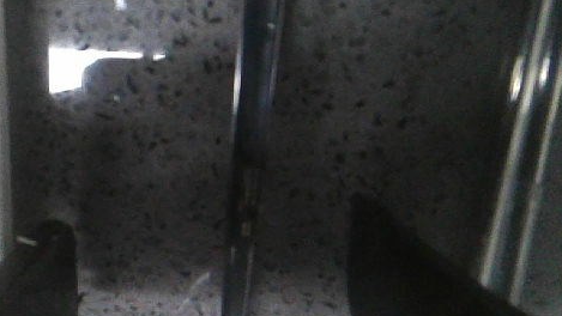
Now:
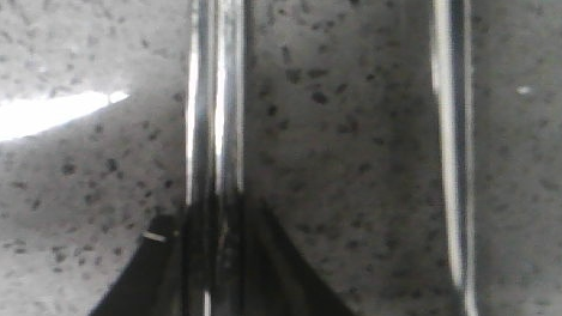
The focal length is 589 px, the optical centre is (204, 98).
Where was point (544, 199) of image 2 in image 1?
out of view
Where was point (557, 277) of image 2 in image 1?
out of view
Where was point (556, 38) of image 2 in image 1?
out of view
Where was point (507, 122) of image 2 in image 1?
out of view
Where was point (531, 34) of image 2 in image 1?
out of view
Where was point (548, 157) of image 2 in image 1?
out of view
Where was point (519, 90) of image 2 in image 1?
out of view
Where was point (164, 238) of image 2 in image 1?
on the gripper
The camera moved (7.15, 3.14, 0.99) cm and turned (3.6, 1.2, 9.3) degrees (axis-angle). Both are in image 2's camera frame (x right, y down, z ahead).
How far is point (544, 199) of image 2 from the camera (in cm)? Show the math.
Match in image 1: out of view, so can't triangulate
Depth ≈ 12.3 cm
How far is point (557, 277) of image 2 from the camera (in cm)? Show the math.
Match in image 1: out of view, so can't triangulate
Depth ≈ 12.7 cm
